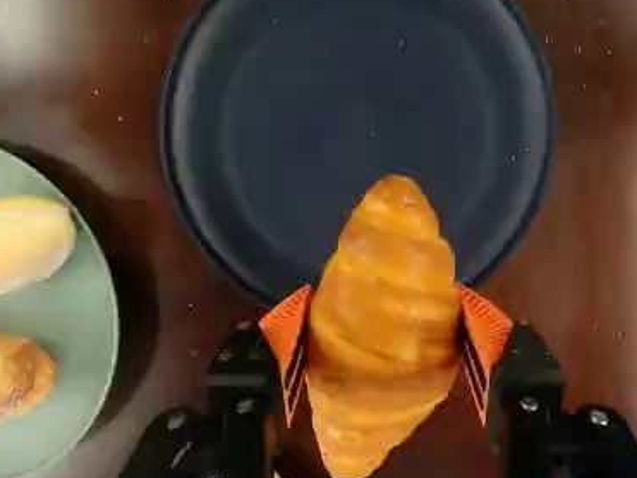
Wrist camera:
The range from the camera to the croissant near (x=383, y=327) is 15 centimeters.
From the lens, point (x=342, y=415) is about 17 centimeters away.
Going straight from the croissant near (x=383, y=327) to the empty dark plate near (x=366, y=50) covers 20 centimeters.
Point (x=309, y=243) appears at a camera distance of 29 centimeters.
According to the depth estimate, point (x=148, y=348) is 32 centimeters from the camera.
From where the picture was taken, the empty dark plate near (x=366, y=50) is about 27 centimeters away.
